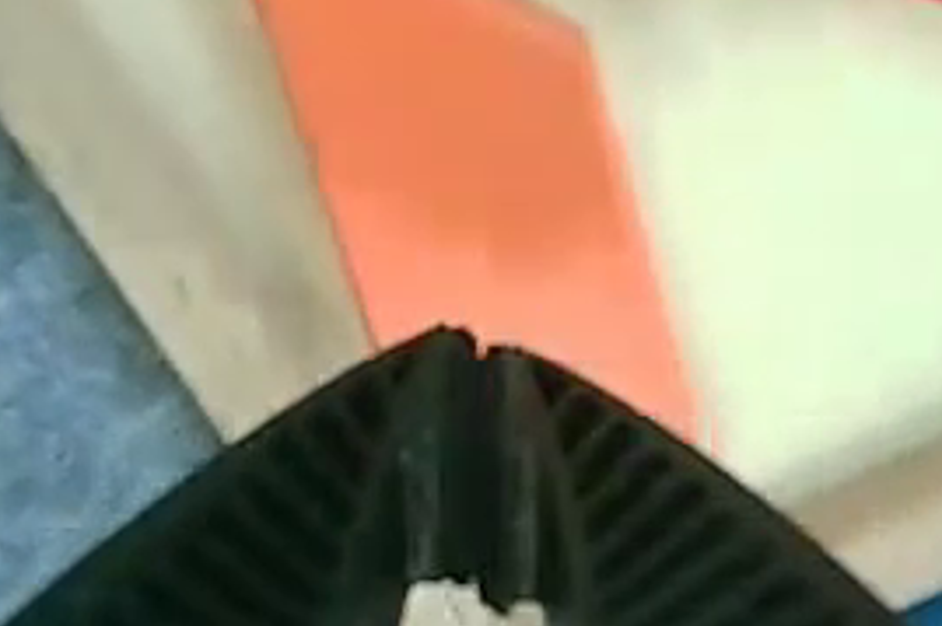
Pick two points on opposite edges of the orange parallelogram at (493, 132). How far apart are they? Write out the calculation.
Physical span ≈ 2.5 cm
Opposite edges: (319, 191), (601, 96)
Apparent span = √((601 − 319)² + (191 − 96)²) = 298 px
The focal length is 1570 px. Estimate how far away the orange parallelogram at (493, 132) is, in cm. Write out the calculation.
Distance from the camera = focal length × physical span / apparent span = 1570 × 2.5 / 298 = 13.2 cm
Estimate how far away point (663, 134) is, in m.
0.137
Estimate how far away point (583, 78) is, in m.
0.131
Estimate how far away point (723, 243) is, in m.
0.141
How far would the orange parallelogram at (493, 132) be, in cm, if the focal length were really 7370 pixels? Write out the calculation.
Distance from the camera = focal length × physical span / apparent span = 7370 × 2.5 / 298 = 61.8 cm
